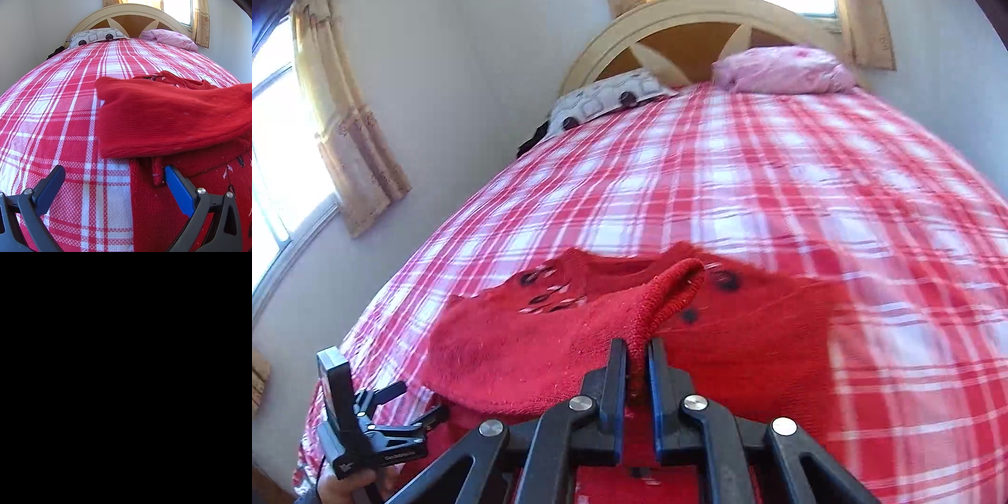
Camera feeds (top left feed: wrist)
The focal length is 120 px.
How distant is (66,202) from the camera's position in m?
0.087

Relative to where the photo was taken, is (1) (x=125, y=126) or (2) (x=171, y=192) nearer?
(2) (x=171, y=192)

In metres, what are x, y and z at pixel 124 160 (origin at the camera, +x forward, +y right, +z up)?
(0.126, -0.001, -0.038)

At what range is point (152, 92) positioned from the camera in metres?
0.147

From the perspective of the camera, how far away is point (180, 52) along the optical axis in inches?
26.93

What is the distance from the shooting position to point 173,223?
0.071 metres

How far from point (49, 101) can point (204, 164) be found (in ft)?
0.944

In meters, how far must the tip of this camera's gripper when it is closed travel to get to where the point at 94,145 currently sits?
0.032

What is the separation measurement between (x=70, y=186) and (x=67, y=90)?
8.25 inches

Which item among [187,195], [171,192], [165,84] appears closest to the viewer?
[187,195]

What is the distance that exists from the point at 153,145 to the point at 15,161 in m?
0.186

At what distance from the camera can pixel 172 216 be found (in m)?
0.076

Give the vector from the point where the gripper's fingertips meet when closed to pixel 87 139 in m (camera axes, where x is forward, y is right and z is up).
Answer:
(0.016, -0.035, 0.024)

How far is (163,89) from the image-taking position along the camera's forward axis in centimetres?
17.2

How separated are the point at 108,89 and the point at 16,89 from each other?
0.393m

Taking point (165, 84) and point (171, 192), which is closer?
point (171, 192)

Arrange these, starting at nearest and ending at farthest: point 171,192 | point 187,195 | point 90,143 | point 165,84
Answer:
point 187,195, point 171,192, point 90,143, point 165,84

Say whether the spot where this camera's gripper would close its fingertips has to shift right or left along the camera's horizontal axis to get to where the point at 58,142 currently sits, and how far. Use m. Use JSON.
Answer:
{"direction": "left", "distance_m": 0.076}

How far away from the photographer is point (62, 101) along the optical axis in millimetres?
207

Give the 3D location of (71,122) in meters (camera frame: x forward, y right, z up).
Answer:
(0.166, -0.083, 0.007)

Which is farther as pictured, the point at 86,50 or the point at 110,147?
the point at 86,50

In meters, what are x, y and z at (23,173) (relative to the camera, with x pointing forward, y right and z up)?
(0.098, -0.127, -0.059)

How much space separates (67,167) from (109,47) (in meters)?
0.799

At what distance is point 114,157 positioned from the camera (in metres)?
0.112

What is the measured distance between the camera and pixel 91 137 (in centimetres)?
14.7

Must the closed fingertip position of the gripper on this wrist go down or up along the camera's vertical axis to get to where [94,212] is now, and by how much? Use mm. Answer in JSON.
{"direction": "down", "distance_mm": 37}

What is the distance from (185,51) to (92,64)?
0.914m
